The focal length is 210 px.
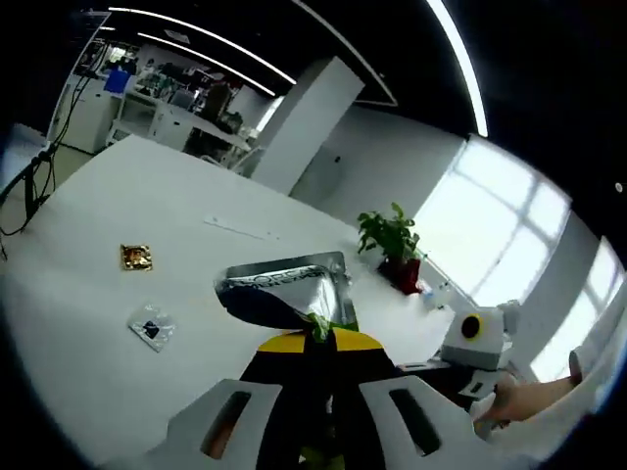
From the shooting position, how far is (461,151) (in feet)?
7.014

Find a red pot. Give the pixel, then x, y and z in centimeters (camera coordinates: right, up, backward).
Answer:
(404,275), at (47.6, -22.7, -105.8)

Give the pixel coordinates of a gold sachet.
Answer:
[136,258]

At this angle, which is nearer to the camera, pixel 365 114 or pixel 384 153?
pixel 384 153

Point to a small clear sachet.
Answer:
(152, 328)

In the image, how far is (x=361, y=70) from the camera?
238.0cm

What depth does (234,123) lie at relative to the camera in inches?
116.61

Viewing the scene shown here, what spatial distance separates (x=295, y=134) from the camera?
271.0 cm

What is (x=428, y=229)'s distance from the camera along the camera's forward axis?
234.3 centimetres

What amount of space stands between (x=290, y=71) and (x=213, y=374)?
18.267 ft

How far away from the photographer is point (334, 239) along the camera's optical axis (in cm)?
112.3

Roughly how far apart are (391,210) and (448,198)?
0.814m

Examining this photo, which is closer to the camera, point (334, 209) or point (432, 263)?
point (432, 263)

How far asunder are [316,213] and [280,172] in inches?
72.89

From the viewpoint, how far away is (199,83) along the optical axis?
3146 millimetres

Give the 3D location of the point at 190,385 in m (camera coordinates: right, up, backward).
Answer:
(-0.161, -0.191, -0.172)

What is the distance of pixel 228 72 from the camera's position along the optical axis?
4.095m

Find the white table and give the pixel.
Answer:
(88, 206)

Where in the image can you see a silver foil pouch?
(279, 286)

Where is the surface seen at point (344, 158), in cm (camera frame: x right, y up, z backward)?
(47.2, 135.0, -347.7)

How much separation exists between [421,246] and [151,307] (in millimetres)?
2646

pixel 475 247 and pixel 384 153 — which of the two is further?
pixel 384 153
